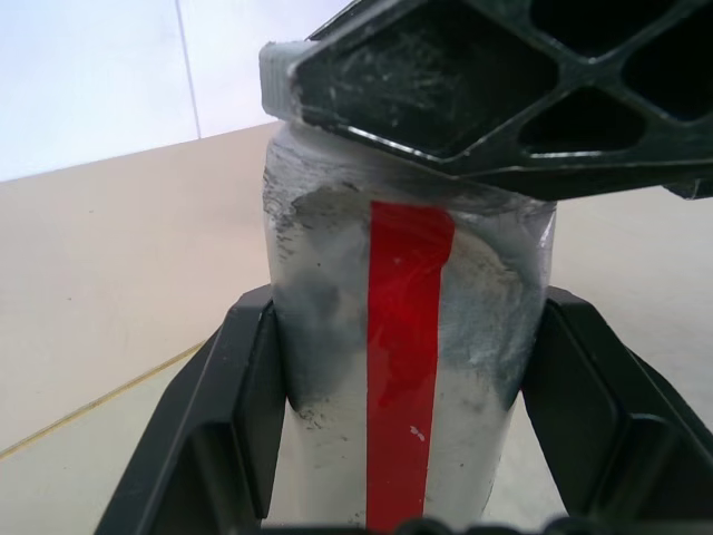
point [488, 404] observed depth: 0.08m
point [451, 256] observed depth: 0.07m
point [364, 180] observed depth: 0.06m
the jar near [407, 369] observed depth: 0.07m
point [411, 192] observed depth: 0.06m
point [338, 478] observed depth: 0.09m
